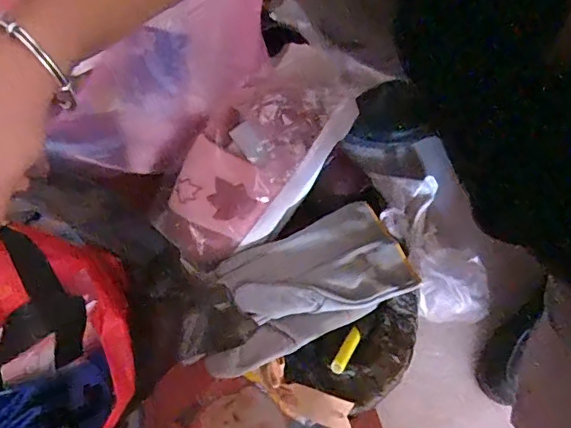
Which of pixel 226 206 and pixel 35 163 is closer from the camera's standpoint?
pixel 35 163

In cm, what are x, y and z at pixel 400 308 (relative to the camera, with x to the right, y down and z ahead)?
(14.1, 11.7, 61.8)

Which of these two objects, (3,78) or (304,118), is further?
(304,118)

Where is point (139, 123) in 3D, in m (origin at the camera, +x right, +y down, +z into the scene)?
(-0.159, -0.099, 0.546)

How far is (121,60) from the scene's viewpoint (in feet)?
1.622

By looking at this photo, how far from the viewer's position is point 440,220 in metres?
0.683

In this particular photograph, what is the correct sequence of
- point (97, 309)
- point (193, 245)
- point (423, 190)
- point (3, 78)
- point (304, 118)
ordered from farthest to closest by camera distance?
point (423, 190) → point (193, 245) → point (304, 118) → point (97, 309) → point (3, 78)

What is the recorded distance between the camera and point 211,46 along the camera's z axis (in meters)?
0.553

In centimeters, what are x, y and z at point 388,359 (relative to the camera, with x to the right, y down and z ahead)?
(11.9, 16.9, 58.2)

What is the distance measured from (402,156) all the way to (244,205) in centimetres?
26.9

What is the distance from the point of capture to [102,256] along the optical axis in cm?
45.9

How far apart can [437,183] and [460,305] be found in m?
0.173

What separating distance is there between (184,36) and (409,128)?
0.349m

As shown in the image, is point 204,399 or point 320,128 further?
point 204,399

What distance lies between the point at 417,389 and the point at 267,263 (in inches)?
9.97

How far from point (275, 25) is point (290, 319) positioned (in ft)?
1.455

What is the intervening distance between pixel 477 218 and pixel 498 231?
3.2 cm

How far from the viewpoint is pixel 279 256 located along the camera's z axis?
0.594m

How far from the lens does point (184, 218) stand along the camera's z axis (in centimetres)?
58.2

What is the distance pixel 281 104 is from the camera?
52.8 centimetres

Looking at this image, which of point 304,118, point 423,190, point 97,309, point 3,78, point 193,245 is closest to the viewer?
point 3,78

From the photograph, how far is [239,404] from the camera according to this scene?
0.607 meters

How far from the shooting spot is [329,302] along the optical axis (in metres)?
0.571
